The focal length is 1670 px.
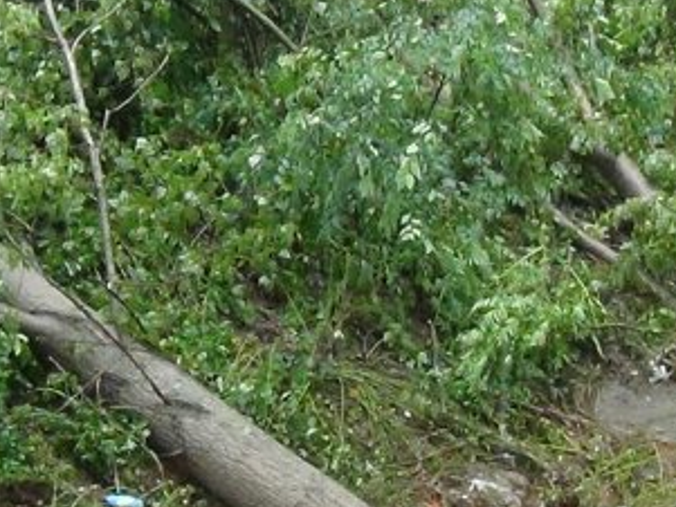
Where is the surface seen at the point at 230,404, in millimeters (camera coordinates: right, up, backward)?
(-369, -521, -5753)

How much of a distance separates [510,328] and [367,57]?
1152 millimetres

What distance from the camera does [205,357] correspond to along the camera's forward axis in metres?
5.93

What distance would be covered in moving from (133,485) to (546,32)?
2808 millimetres

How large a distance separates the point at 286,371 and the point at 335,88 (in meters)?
1.07

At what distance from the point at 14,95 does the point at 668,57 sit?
12.7 ft

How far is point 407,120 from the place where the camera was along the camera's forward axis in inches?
248

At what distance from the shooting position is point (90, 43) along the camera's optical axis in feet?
22.2

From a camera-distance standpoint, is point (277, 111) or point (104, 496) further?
point (277, 111)

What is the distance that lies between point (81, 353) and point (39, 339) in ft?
0.53

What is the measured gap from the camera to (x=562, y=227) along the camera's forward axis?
24.1 ft

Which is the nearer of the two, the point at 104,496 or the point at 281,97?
the point at 104,496

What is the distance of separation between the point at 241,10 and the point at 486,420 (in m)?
2.14

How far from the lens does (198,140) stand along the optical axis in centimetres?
701

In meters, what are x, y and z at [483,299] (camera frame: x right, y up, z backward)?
(0.56, -0.18, -6.35)

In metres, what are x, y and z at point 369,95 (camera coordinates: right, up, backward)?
(0.12, 0.59, -6.15)

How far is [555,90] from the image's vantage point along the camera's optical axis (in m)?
7.09

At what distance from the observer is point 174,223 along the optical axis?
21.2ft

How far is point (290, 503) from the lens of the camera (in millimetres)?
5308

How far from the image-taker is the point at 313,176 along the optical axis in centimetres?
633

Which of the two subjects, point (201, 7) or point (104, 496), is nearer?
point (104, 496)
